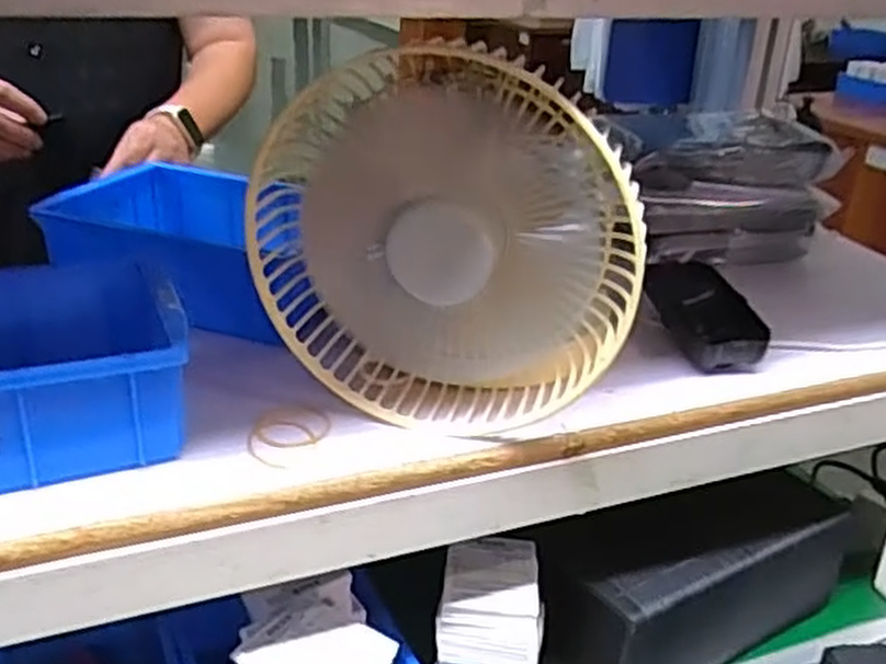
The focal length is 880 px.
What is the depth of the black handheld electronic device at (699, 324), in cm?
59.2
